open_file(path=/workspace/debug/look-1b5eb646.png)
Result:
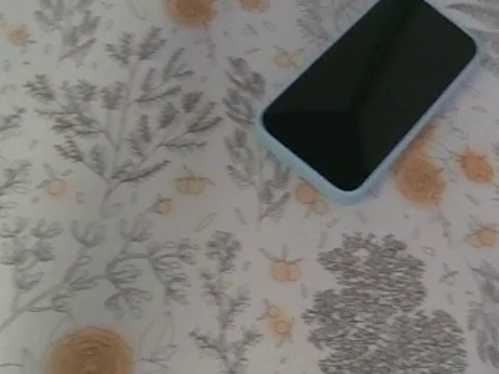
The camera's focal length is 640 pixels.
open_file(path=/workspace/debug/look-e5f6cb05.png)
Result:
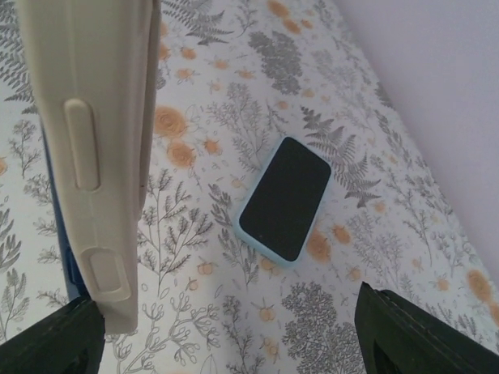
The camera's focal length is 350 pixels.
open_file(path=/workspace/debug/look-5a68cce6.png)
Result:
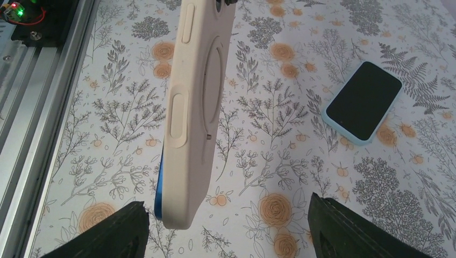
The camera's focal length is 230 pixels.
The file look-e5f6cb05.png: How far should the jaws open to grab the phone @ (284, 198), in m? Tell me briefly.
Probably around 0.073 metres.
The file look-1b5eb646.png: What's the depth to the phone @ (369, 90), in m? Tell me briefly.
About 0.374 metres.
